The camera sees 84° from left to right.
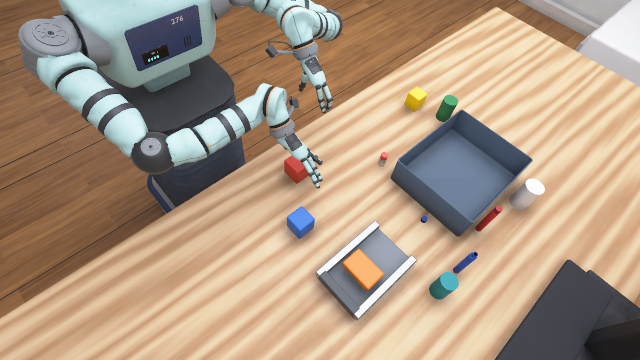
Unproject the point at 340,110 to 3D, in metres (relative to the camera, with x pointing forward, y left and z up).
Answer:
(1.226, -0.070, 0.238)

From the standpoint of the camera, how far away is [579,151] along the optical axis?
1.205 meters

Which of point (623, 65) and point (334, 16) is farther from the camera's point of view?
point (623, 65)

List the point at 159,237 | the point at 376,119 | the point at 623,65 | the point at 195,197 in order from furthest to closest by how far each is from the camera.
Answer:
1. the point at 623,65
2. the point at 376,119
3. the point at 195,197
4. the point at 159,237

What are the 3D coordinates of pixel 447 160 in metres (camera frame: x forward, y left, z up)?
(1.136, -0.405, 0.062)

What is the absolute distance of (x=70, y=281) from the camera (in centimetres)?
85.5

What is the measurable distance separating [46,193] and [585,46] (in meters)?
2.982

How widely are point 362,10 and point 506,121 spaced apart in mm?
2013

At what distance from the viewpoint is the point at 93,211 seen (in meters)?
1.762

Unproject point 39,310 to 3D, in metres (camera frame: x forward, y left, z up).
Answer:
(0.816, 0.639, -0.297)

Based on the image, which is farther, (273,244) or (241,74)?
(241,74)

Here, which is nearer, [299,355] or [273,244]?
[299,355]

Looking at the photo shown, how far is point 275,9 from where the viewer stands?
3.321 feet

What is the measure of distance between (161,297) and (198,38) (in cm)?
67.0

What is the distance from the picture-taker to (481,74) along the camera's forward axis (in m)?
1.385

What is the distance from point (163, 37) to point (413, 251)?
33.07 inches

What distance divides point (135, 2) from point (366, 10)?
242.9cm

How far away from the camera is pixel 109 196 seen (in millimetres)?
1813

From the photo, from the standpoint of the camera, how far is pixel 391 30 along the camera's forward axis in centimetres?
275.7

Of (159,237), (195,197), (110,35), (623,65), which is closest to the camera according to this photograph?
(110,35)

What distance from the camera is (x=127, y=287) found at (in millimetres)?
857

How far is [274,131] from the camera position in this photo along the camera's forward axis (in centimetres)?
87.5

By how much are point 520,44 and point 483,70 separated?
276 mm
